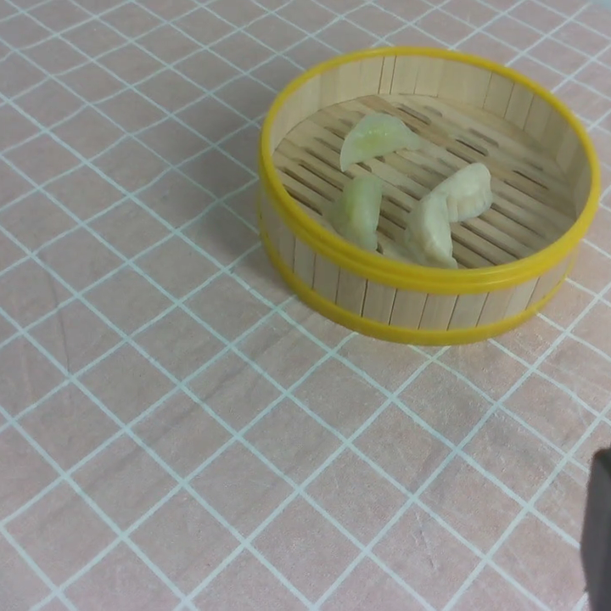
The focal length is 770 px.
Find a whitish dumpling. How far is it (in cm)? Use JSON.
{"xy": [379, 134], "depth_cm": 52.9}
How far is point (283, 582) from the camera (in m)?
0.386
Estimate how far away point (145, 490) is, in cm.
41.0
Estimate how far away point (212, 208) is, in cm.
53.6
